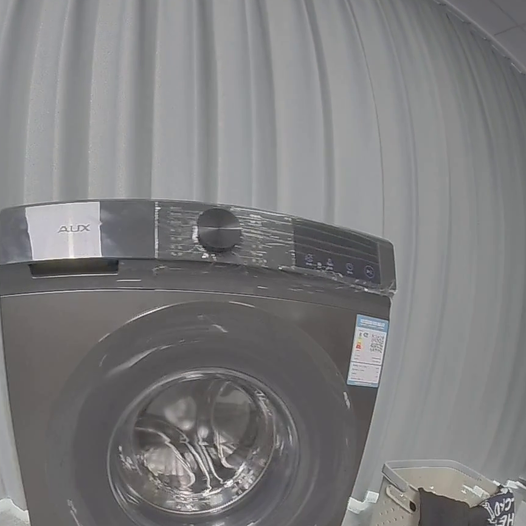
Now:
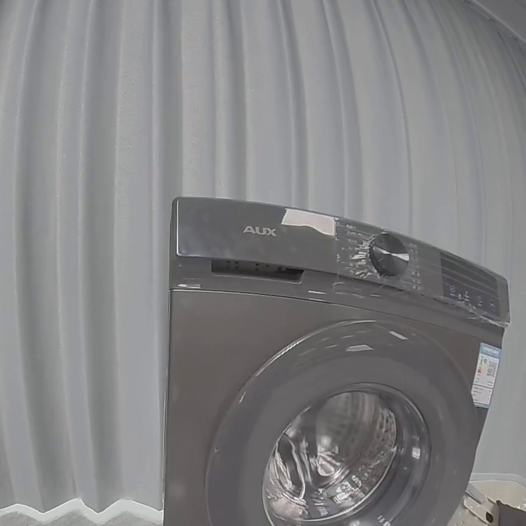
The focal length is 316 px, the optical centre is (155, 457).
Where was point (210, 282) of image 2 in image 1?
[30, 285]
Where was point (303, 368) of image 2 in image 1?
[122, 359]
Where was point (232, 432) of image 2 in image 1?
[61, 427]
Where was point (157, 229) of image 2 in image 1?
hidden
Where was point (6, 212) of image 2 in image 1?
out of view
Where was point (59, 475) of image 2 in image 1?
out of view
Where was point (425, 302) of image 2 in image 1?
[272, 276]
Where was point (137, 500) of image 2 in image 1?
hidden
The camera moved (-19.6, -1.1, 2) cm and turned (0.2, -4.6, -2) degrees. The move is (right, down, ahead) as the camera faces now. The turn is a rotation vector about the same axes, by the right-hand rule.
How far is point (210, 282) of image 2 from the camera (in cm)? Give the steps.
In image 1: (30, 285)
Lens distortion: too large to triangulate
Depth ~ 36.5 cm
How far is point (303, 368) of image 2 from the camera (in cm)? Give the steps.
In image 1: (122, 359)
Lens distortion: too large to triangulate
Depth ~ 37.6 cm
